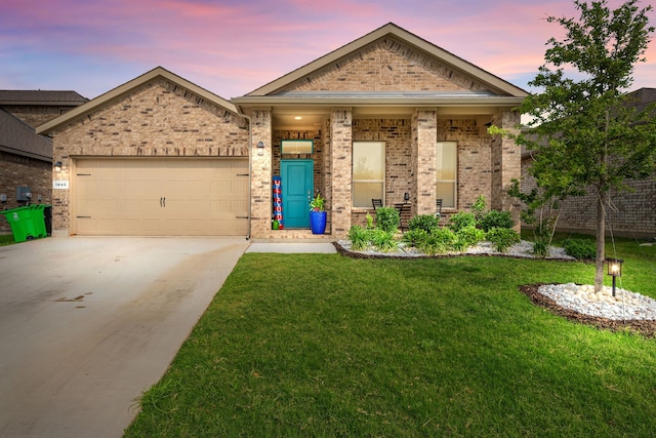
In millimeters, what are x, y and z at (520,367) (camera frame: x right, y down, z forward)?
(1553, 1201, 2781)

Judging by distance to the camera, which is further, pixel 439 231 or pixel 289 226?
pixel 289 226

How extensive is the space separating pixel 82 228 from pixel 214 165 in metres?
4.72

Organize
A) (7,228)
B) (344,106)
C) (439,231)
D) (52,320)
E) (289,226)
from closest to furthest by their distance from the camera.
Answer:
(52,320), (439,231), (344,106), (289,226), (7,228)

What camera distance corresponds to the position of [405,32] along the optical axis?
10320 mm

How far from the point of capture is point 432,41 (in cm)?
1034

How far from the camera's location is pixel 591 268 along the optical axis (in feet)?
21.6

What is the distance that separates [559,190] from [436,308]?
108 inches

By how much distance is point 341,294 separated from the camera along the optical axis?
4.73m

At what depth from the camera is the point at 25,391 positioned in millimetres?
2438

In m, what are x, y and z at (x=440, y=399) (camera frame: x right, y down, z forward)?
(0.76, 1.22, 2.33)

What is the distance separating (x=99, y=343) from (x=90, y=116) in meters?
10.4

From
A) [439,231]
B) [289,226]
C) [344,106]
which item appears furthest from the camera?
[289,226]

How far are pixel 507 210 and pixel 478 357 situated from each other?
8234 millimetres

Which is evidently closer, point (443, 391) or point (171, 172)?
point (443, 391)

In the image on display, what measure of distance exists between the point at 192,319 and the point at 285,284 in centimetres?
159

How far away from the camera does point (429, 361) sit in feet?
9.45

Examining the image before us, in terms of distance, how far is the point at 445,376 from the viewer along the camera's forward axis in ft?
8.63

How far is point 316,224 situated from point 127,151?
21.0ft

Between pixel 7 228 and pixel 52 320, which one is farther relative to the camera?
pixel 7 228

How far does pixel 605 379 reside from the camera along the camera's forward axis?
261cm

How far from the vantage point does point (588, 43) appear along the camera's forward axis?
15.0 ft

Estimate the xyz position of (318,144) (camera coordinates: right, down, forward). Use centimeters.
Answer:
(-33, -255, 1175)
